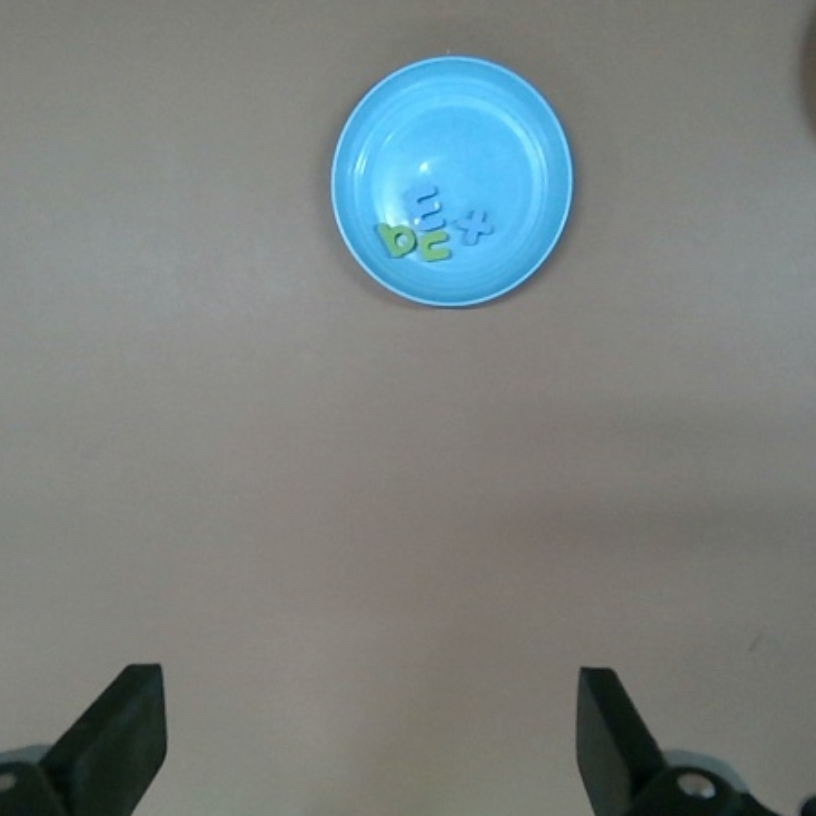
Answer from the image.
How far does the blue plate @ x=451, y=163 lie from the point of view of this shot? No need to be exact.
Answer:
0.60 m.
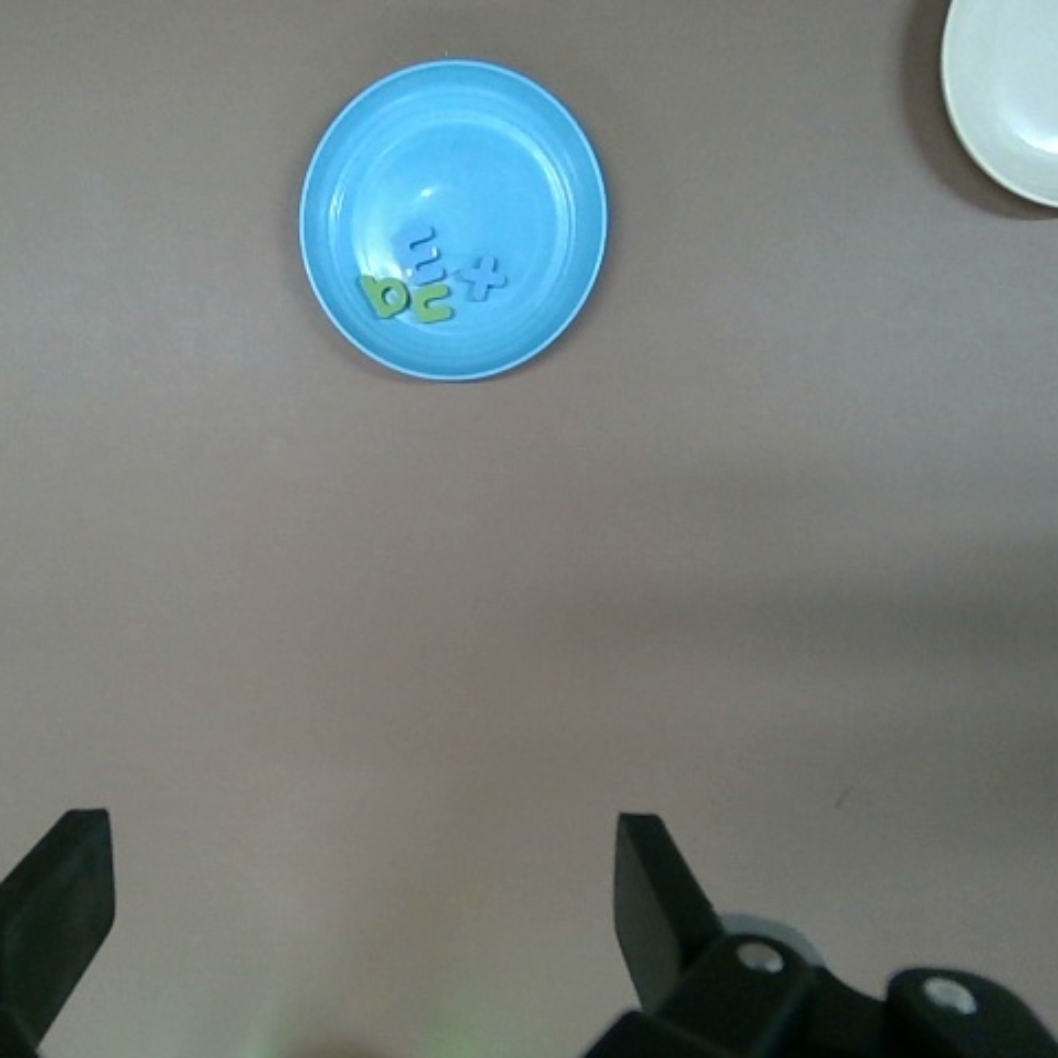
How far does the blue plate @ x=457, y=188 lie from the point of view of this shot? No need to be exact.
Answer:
0.57 m.
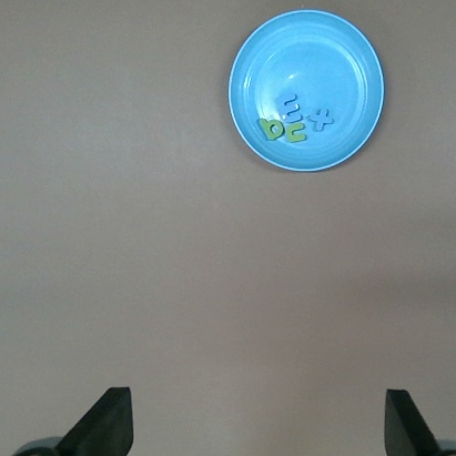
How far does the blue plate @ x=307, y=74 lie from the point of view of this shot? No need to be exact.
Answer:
0.57 m.
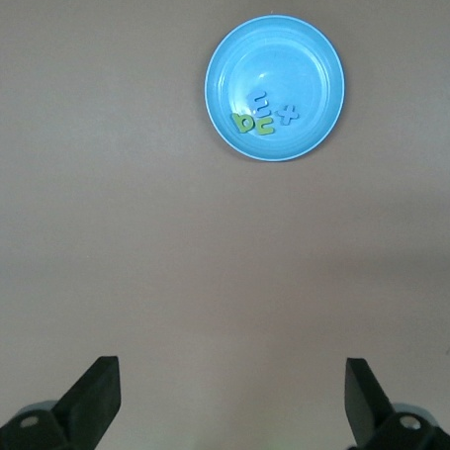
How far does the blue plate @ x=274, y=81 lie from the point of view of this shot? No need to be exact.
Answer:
0.56 m.
